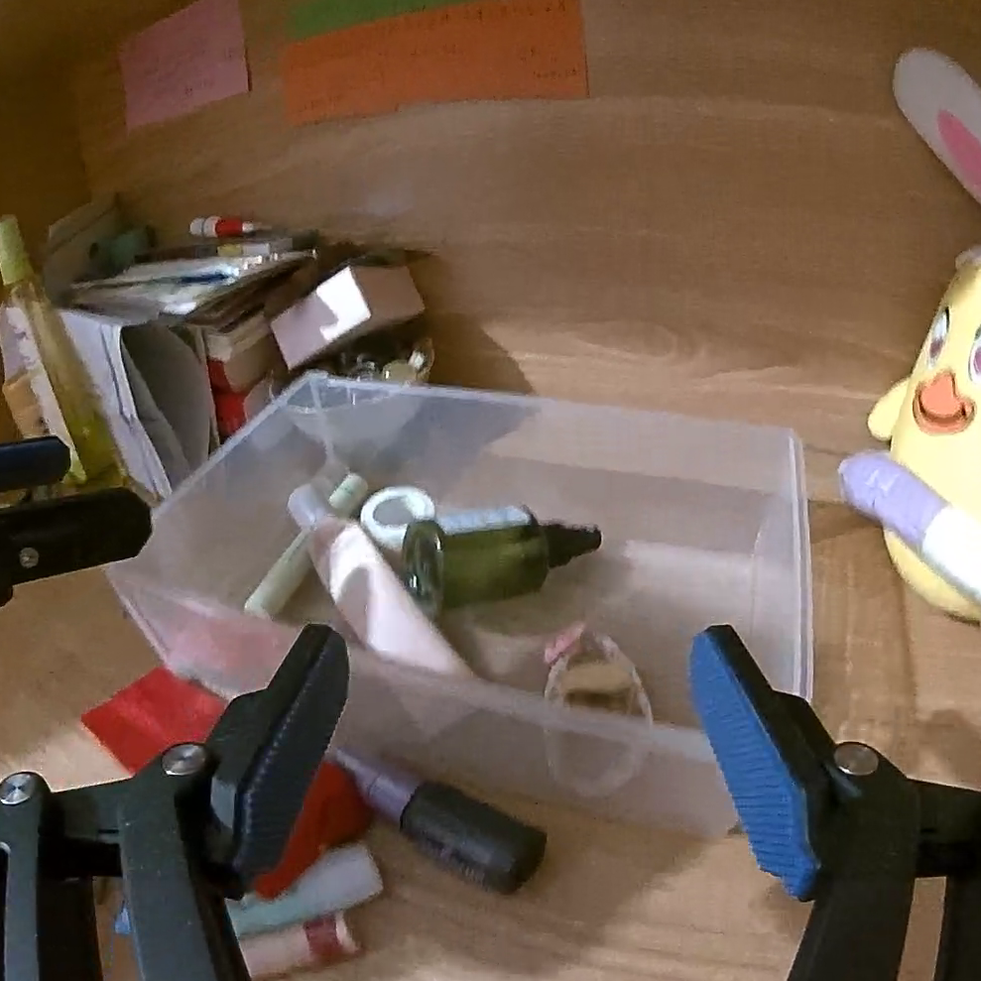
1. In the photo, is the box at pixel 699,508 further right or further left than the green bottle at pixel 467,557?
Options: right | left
right
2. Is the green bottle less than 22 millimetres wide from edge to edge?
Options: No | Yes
No
